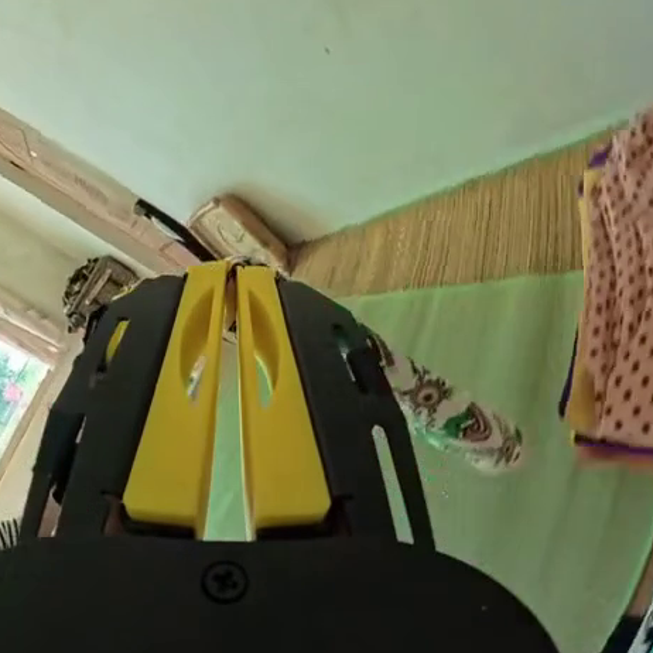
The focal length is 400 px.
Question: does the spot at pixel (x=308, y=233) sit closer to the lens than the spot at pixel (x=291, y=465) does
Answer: no

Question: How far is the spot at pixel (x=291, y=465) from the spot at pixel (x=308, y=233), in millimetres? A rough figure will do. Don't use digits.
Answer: one thousand two hundred seventy-four millimetres

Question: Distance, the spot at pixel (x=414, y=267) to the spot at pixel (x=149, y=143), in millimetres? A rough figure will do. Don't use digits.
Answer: nine hundred millimetres

